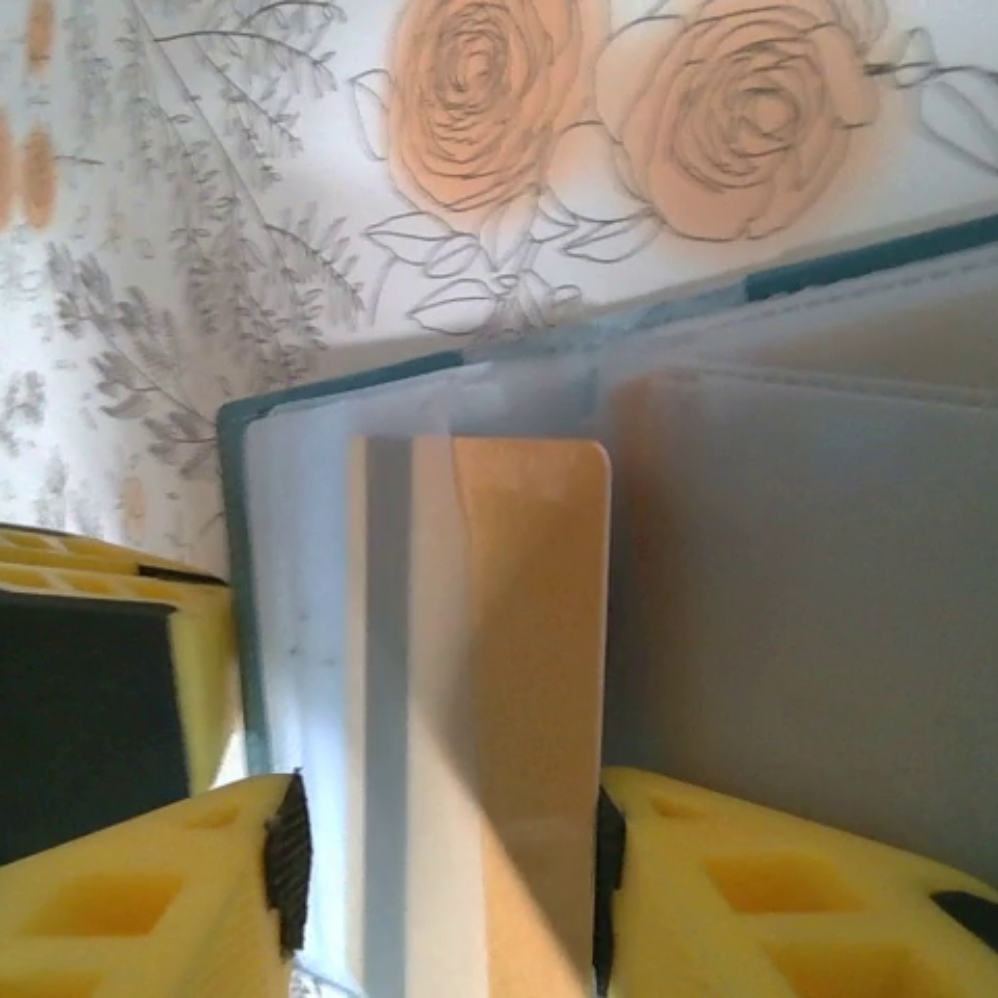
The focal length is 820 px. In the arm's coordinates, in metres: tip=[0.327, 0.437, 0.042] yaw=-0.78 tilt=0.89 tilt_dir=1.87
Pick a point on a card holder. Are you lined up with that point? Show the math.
Card holder: at (847, 562)
Where the gripper would land if lowered straight down: (460, 801)
Gap right in the image: about 0.033 m
Gap up in the image: about 0.029 m
Image right, in the arm's axes = (cos(yaw), sin(yaw)) = (cos(-0.78), sin(-0.78)) = (0.711, -0.703)
Image up, in the arm's axes = (-sin(yaw), cos(yaw)) = (0.703, 0.711)
Move = gap right * image right + gap up * image up = 0.033 * (0.711, -0.703) + 0.029 * (0.703, 0.711) = (0.044, -0.003) m
New position = tip + move = (0.327, 0.437) + (0.044, -0.003) = (0.371, 0.434) m
Length of the move = sqrt(0.044^2 + (-0.003)^2) = 0.044 m
Lined up (within 0.02 m)? 0.044 >= 0.02, so no
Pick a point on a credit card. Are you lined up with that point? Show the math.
Credit card: at (514, 666)
Where the gripper would land if lowered straight down: (460, 801)
Gap right in the image: about 0.008 m
Gap up in the image: about 0.018 m
Image right, in the arm's axes = (cos(yaw), sin(yaw)) = (cos(-0.78), sin(-0.78)) = (0.711, -0.703)
Image up, in the arm's axes = (-sin(yaw), cos(yaw)) = (0.703, 0.711)
Move = gap right * image right + gap up * image up = 0.008 * (0.711, -0.703) + 0.018 * (0.703, 0.711) = (0.018, 0.007) m
New position = tip + move = (0.327, 0.437) + (0.018, 0.007) = (0.345, 0.444) m
Length of the move = sqrt(0.018^2 + 0.007^2) = 0.019 m
Lined up (within 0.02 m)? 0.019 < 0.02, so yes
